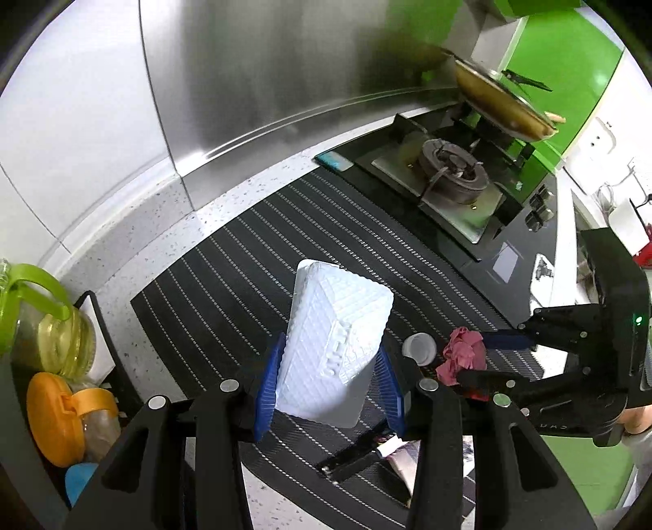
(1) Tell me how far into the scene the white foam tray at pixel [334, 342] sits, measured from the camera. I need it in m.
Solution: 0.097 m
(2) Taking depth into account, what's the distance between the white cap at pixel [420, 348] and the pan at pixel [501, 101], in m?
Solution: 0.532 m
(3) Is the striped black mat at pixel [252, 253] nearer the camera than the white cap at pixel [420, 348] is? Answer yes or no.
Solution: no
(4) How far away from the viewer does point [124, 199] sit, in m?
Solution: 0.186 m
(5) Of the two, the steel backsplash at pixel [265, 73] and the pan at pixel [501, 101], which one is farther back?
Solution: the pan
